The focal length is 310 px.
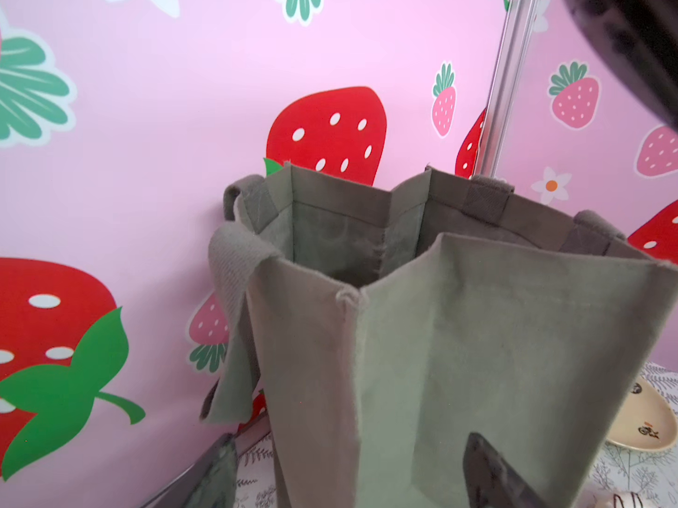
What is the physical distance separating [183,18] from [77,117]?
3.58 inches

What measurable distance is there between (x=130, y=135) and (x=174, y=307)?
13.4 cm

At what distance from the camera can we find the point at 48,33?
7.23 inches

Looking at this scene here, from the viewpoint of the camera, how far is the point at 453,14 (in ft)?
1.38

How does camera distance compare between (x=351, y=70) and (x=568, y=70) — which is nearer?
(x=351, y=70)

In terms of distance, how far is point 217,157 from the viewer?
26.6 cm

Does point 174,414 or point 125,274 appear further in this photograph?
point 174,414

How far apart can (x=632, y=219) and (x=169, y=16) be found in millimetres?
649

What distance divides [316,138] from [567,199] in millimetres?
480

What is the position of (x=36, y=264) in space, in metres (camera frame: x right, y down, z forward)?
(-0.194, 0.007, 0.212)

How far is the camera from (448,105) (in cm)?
48.2

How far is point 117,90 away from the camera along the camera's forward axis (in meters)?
0.21

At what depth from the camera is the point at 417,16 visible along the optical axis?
377 mm

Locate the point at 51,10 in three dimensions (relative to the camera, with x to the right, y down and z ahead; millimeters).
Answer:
(-155, -123, 182)

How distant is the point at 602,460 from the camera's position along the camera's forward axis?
0.32 m

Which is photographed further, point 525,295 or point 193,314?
point 193,314

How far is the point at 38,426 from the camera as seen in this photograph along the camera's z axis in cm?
24.2
